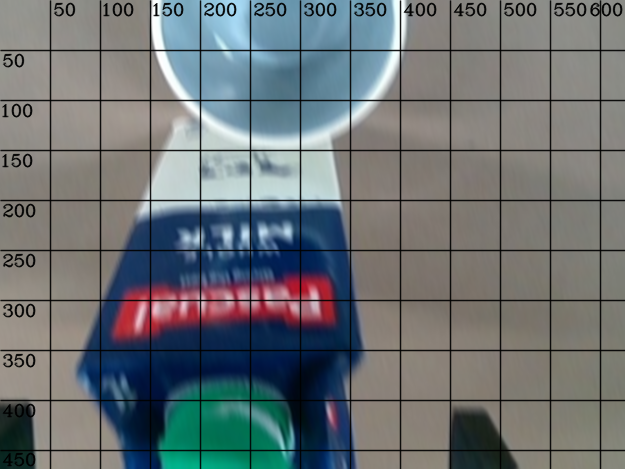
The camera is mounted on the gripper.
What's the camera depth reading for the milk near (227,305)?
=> Depth: 17 centimetres.
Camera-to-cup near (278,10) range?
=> Maybe 31 centimetres.
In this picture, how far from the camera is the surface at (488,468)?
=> Estimated at 13 centimetres.
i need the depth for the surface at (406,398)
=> Roughly 41 centimetres from the viewpoint.
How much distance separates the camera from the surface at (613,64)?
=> That's 33 centimetres.
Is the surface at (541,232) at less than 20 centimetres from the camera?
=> No.
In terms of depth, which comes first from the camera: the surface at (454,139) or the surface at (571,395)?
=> Looks like the surface at (454,139).
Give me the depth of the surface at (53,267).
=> It's roughly 37 centimetres from the lens.
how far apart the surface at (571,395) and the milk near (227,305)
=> Somewhere around 31 centimetres.
